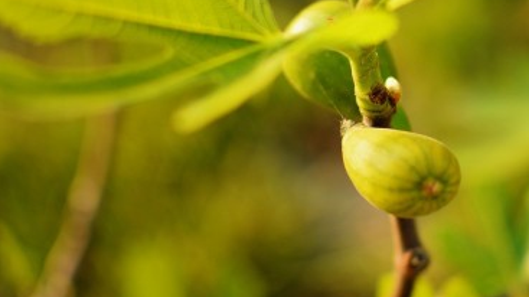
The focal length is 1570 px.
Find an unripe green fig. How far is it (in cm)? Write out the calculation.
Pixel: (399, 170)
Endpoints: (342, 146), (457, 191)
Size in pixels = sqrt((457 - 342)^2 + (191 - 146)^2) = 123 px
Physical size: about 2.4 cm
Distance from the camera = focal length * physical size / size in pixels = 1570 * 2.4 / 123 = 30.6 cm
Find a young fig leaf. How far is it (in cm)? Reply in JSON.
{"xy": [140, 10], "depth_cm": 31.2}
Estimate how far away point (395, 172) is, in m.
0.30
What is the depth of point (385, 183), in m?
0.30
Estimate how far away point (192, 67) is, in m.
0.31
